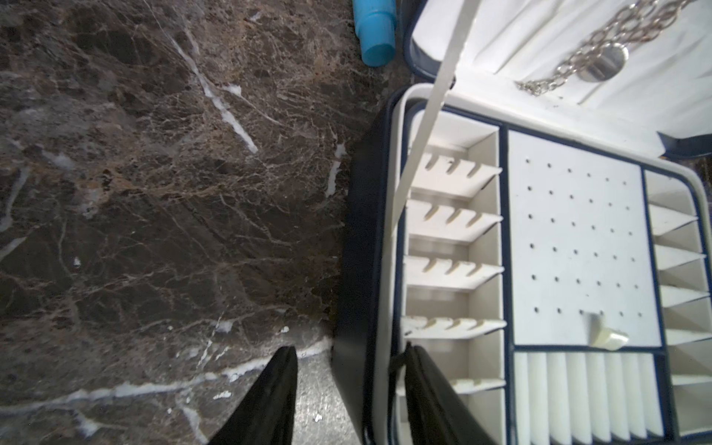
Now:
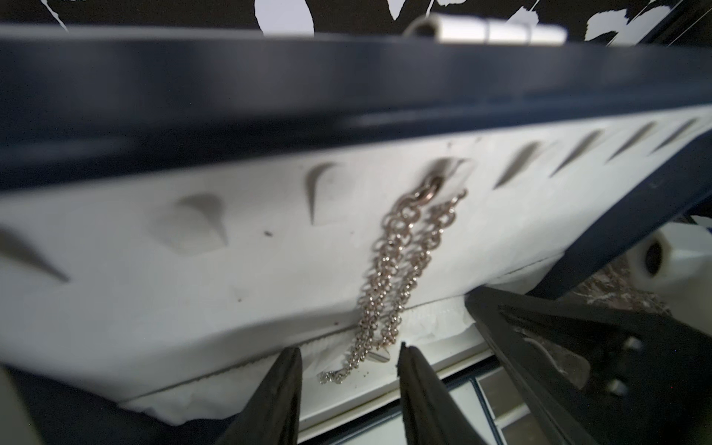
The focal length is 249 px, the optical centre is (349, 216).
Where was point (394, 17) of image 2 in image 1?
out of view
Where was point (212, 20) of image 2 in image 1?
out of view
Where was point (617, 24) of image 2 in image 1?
out of view
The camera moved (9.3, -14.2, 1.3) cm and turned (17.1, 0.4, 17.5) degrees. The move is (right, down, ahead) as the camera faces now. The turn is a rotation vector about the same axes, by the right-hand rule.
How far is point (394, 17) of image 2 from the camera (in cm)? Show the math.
In image 1: out of view, so can't triangulate
Estimated depth ≈ 33.8 cm
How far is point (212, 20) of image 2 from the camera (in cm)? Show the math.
In image 1: out of view, so can't triangulate
Estimated depth ≈ 30.2 cm
